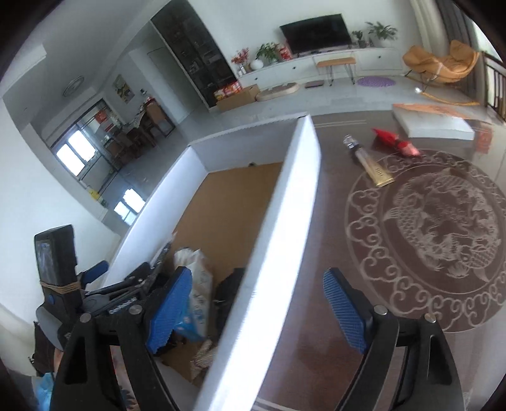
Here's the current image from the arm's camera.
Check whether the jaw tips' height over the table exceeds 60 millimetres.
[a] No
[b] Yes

b

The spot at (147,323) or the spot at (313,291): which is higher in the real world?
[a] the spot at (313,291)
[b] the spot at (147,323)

b

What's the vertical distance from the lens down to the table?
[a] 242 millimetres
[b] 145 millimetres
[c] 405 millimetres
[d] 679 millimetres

a

